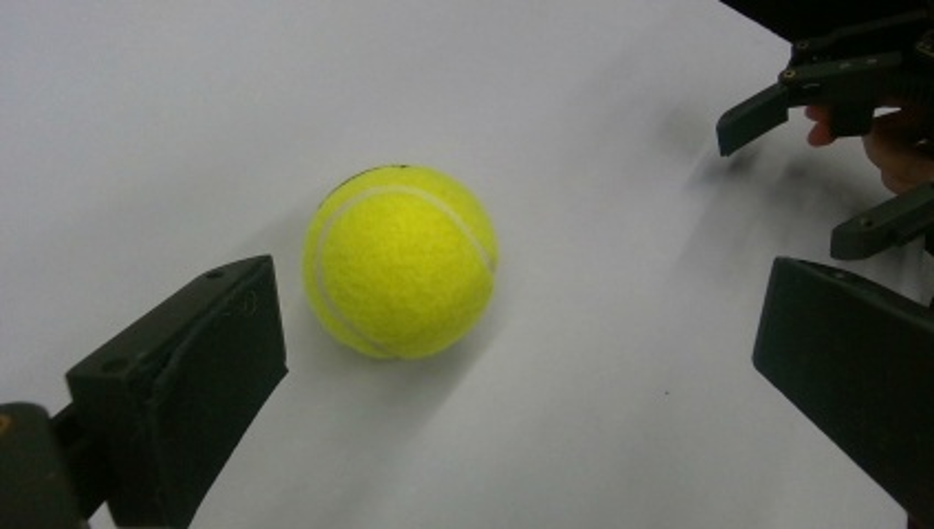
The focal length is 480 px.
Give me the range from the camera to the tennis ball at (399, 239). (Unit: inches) about 5 inches
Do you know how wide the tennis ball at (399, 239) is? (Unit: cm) about 6 centimeters
